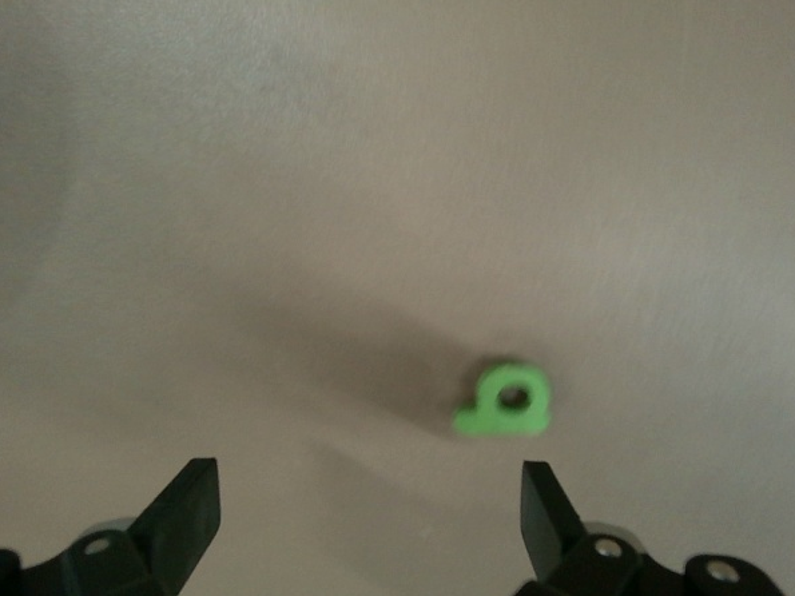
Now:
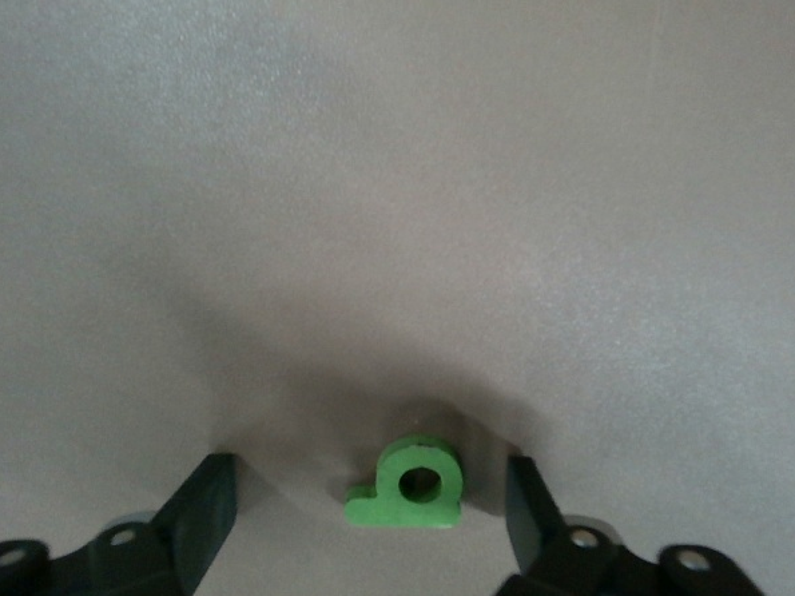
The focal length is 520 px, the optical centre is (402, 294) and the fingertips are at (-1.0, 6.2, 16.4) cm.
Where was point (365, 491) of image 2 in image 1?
[468, 407]
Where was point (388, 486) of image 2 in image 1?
[487, 402]
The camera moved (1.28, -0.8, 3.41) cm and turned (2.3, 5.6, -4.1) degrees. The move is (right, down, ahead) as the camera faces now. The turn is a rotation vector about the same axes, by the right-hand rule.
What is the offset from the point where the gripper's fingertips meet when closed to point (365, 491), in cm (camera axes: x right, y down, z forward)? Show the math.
Match in image 1: (468, 407)
Lens distortion: small
Corrected for the turn = (468, 407) rotated by (-2.3, -5.6, 4.1) degrees = (408, 431)
Shift in y = 431 − 491 = -60 px
Pixels from centre = 431 − 294 = 137 px
Depth = (focal length × move down − pixels from centre × move ahead) ÷ shift = (520 × (-0.8) − 137 × 3.41) ÷ (-60) = (-416 − 467.17) ÷ (-60) = -883.17 ÷ (-60) = 14.7 cm
Right of the camera = (x − centre x) × depth ÷ focal length = (365 − 402) × 14.7 ÷ 520 = -1.0 cm
Down from the camera = (y − centre y) × depth ÷ focal length = (491 − 294) × 14.7 ÷ 520 = 5.6 cm
Offset = (right, down, depth) − fingertips = (-1.0, 5.6, 14.7) − (-1.0, 6.2, 16.4) = (0.0, -0.6, -1.7) cm
Between the fingers? yes
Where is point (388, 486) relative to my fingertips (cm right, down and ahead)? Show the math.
Match in image 1: (487, 402)
Lens distortion: small
Corrected for the turn = (487, 402) rotated by (-2.3, -5.6, 4.1) degrees = (427, 427)
Shift in y = 427 − 486 = -59 px
Pixels from centre = 427 − 294 = 133 px
Depth = (focal length × move down − pixels from centre × move ahead) ÷ shift = (520 × (-0.8) − 133 × 3.41) ÷ (-59) = (-416 − 453.53) ÷ (-59) = -869.53 ÷ (-59) = 14.7 cm
Right of the camera = (x − centre x) × depth ÷ focal length = (388 − 402) × 14.7 ÷ 520 = -0.4 cm
Down from the camera = (y − centre y) × depth ÷ focal length = (486 − 294) × 14.7 ÷ 520 = 5.4 cm
Offset = (right, down, depth) − fingertips = (-0.4, 5.4, 14.7) − (-1.0, 6.2, 16.4) = (0.6, -0.8, -1.7) cm
Between the fingers? yes
